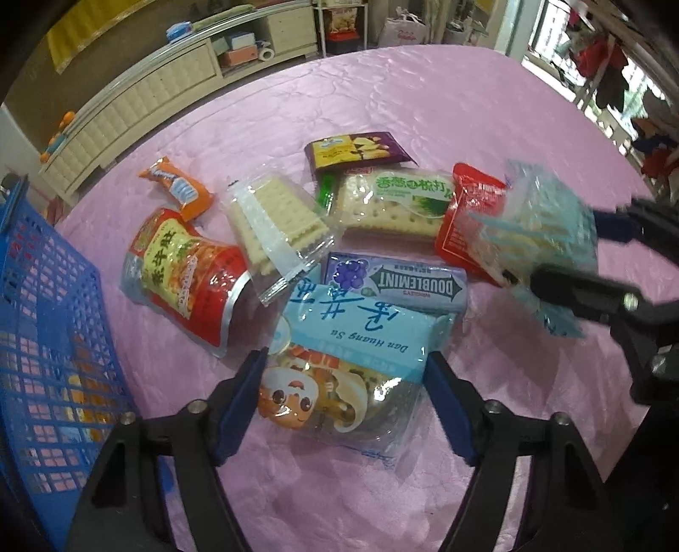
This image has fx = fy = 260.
**The spot at pixel (348,228) is how far from the camera?
A: 13.9cm
B: 37.9cm
C: 22.9cm**
A

**Tell me if the spot at pixel (399,74) is nearer to the camera than 60cm.
A: No
B: Yes**
B

**Please report the distance between the lens and the spot at pixel (481,406).
A: 4.1cm
B: 6.8cm
C: 2.5cm**
B

**depth of the spot at pixel (545,311)
A: 15.1cm
B: 3.6cm
C: 7.3cm**
C

